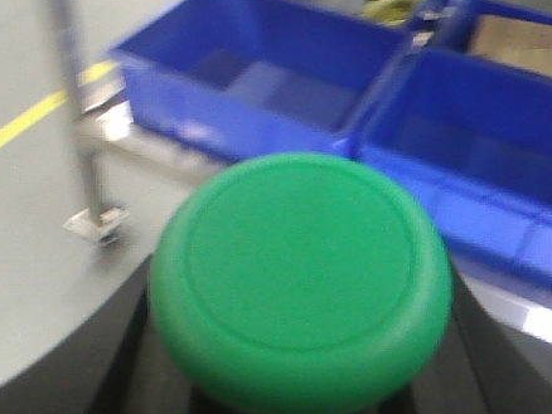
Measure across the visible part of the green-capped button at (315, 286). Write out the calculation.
True span ≈ 4.0 cm
Opposite edges: (150, 286), (450, 286)
Span in the image = 450 - 150 = 300 px
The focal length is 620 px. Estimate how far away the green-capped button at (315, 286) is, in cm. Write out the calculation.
Depth = focal length · true span / span in the image = 620 · 4.0 / 300 = 8.3 cm
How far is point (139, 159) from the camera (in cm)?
110.3
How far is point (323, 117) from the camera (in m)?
1.21
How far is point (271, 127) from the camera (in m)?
0.96
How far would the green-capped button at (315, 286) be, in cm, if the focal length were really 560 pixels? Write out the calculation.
Depth = focal length · true span / span in the image = 560 · 4.0 / 300 = 7.5 cm
